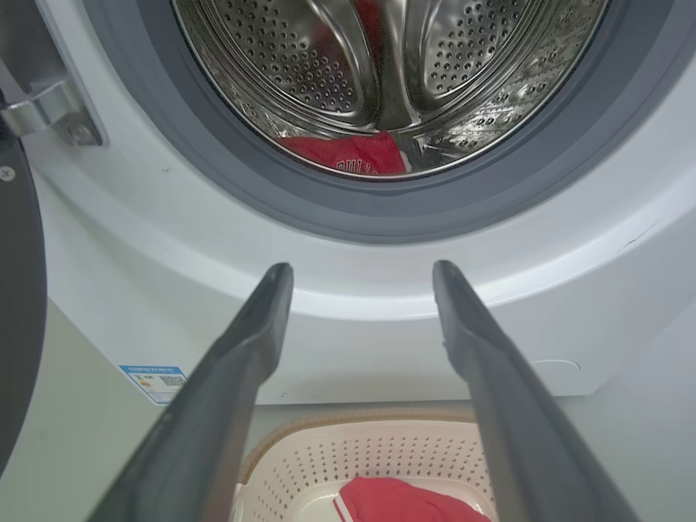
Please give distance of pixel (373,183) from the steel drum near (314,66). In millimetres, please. 333 millimetres
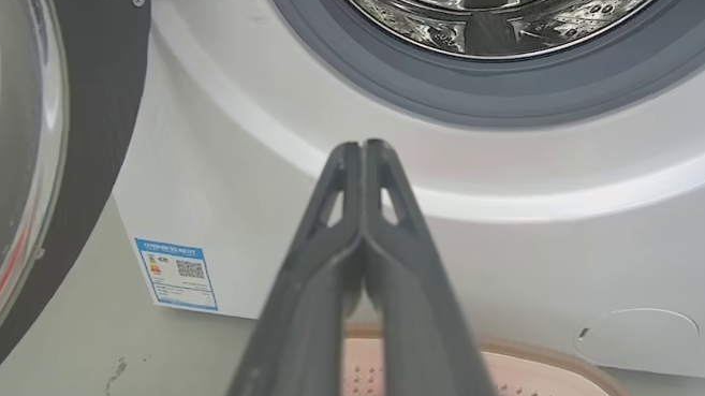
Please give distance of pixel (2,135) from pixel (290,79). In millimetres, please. 200 millimetres
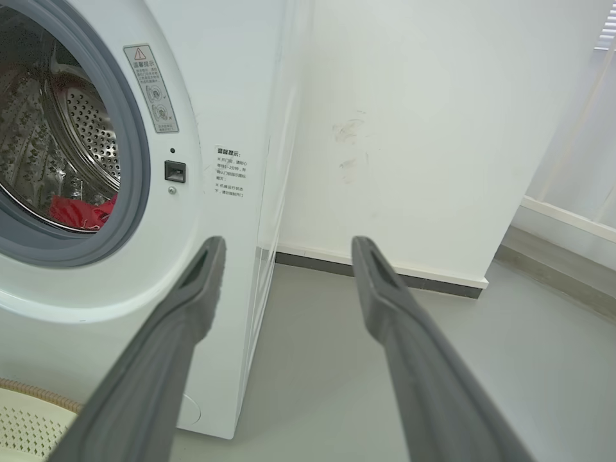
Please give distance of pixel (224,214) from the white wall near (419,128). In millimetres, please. 689 millimetres
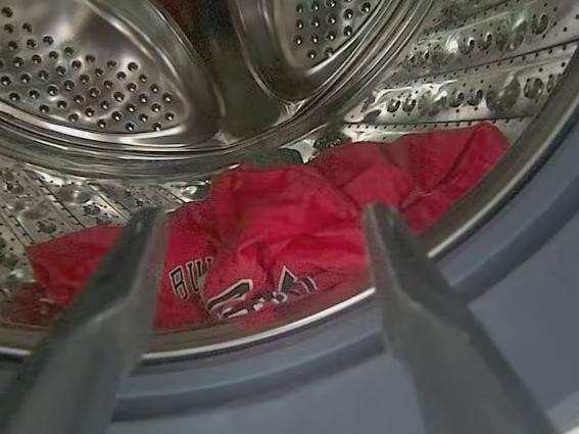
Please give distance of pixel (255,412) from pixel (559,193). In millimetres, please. 159 millimetres
